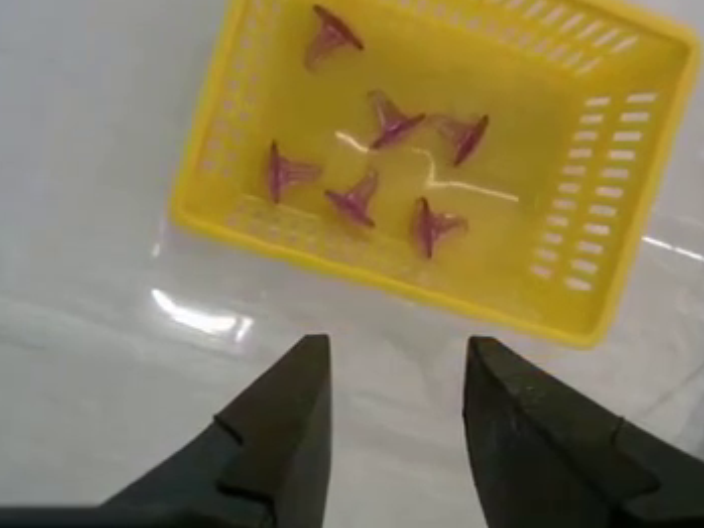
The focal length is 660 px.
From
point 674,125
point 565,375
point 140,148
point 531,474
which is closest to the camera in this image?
point 531,474

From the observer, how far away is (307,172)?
0.26m

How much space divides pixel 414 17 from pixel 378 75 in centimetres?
2.6

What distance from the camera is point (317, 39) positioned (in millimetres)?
256

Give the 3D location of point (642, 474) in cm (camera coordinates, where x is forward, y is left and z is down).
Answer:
(6.5, -2.9, 2.1)

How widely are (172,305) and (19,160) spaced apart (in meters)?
0.08

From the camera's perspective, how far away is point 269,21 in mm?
240

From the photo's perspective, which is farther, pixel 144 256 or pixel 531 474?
pixel 144 256

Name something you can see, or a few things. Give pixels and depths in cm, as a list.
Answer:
- yellow tray [412,125]: 26.4 cm

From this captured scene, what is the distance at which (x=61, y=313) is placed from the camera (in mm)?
262

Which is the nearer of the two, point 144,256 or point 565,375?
point 144,256

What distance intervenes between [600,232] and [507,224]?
0.04 metres

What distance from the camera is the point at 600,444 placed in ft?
0.23

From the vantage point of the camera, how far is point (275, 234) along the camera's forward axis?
0.743 feet

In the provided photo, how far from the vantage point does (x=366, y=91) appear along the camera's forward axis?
10.32 inches

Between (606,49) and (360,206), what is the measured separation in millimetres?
109

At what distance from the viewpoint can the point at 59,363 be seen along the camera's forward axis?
26.5 cm

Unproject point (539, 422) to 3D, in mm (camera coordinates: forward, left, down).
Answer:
(77, -22, 18)
